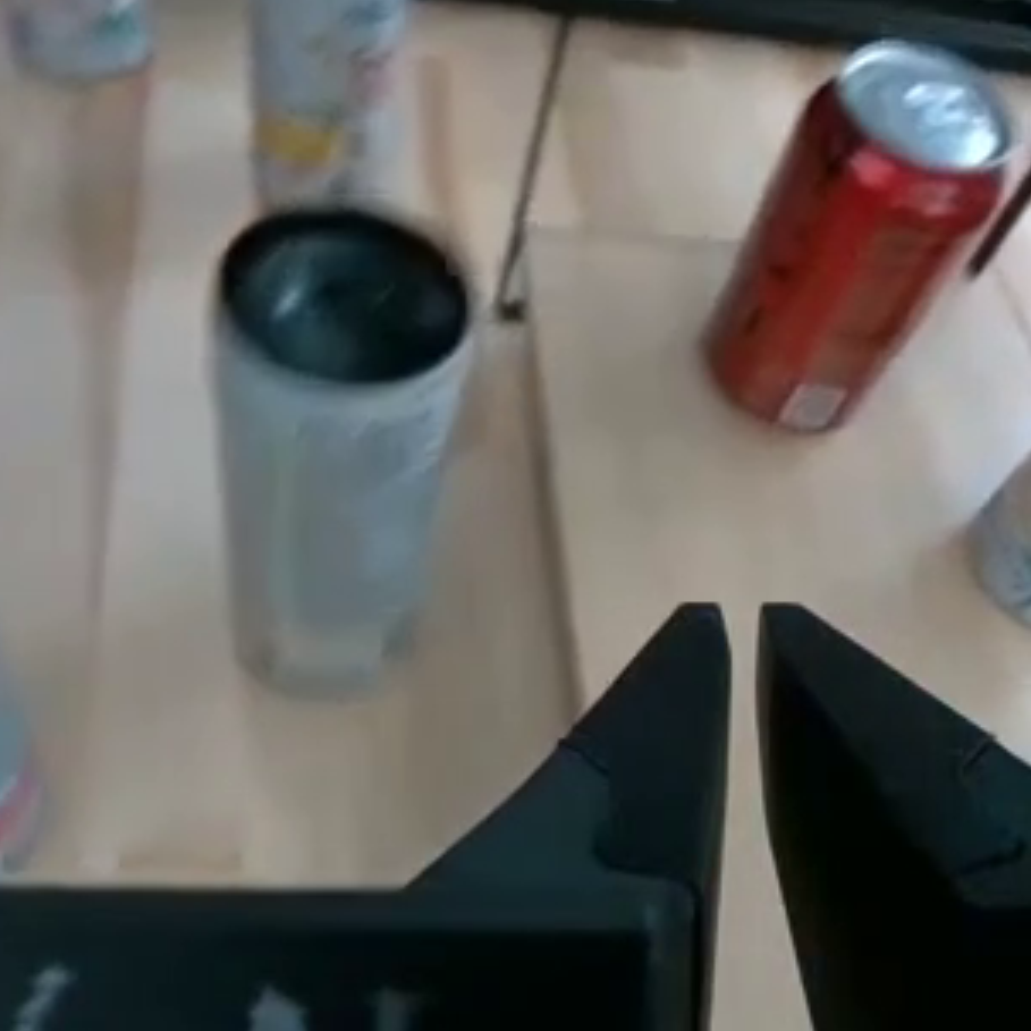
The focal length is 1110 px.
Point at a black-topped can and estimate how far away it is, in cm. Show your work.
Position in the image: (341, 324)
Opposite edges: (222, 454), (444, 454)
Size in pixels = 444 − 222 = 222 px
True size ≈ 4.9 cm
Depth = focal length × true size / size in pixels = 1110 × 4.9 / 222 = 24.5 cm
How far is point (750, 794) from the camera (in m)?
0.31
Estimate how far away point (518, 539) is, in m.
0.39
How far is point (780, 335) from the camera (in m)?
0.37
